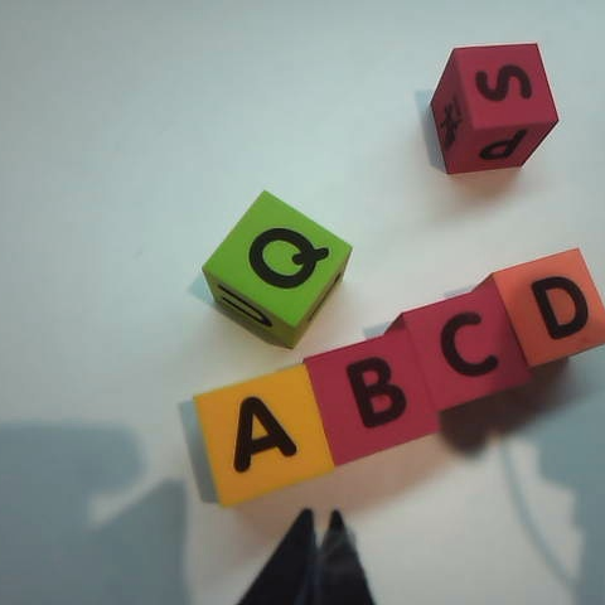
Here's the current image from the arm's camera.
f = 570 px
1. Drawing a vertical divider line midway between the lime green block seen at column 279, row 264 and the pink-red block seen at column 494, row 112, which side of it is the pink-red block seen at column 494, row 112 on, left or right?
right
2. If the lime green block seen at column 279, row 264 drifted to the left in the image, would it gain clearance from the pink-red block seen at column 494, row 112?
yes
